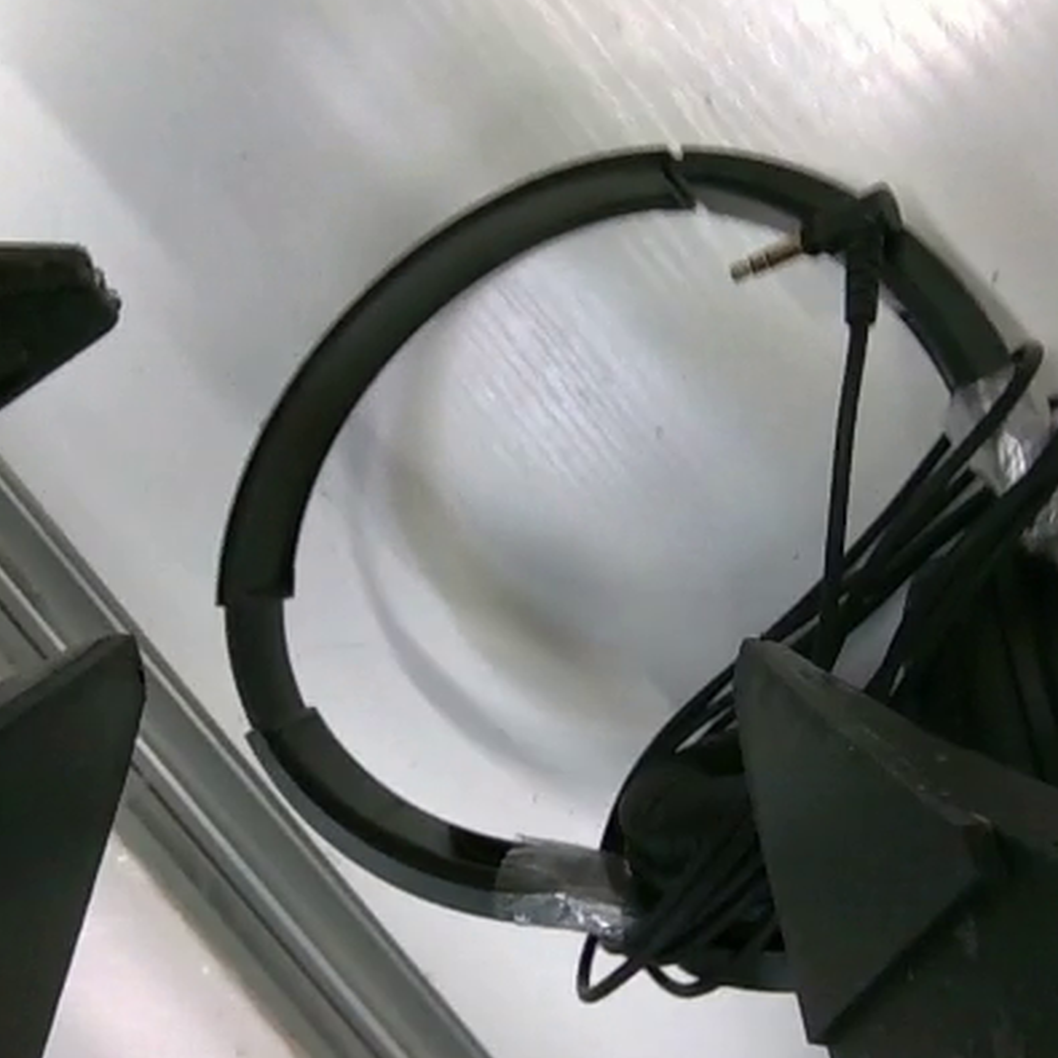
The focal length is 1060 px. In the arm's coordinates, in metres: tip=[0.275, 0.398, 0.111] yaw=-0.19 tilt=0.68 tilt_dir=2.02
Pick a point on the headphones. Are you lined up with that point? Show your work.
Headphones: pixel (1048, 670)
Where the gripper would land, going straight down: (634, 487)
Gap right in the picture ≈ 0.079 m
Gap up in the picture ≈ -0.001 m
Picture right, in the arm's axes = (cos(yaw), sin(yaw)) = (cos(-0.19), sin(-0.19)) = (0.982, -0.189)
Picture up, in the arm's axes = (-sin(yaw), cos(yaw)) = (0.189, 0.982)
Move = gap right * picture right + gap up * picture up = 0.079 * (0.982, -0.189) + (-0.001) * (0.189, 0.982) = (0.077, -0.016) m
Target = tip + move = (0.275, 0.398) + (0.077, -0.016) = (0.352, 0.382) m
Length of the move = sqrt(0.077^2 + (-0.016)^2) = 0.079 m
Lined up (within 0.02 m)? 0.079 >= 0.02, so no
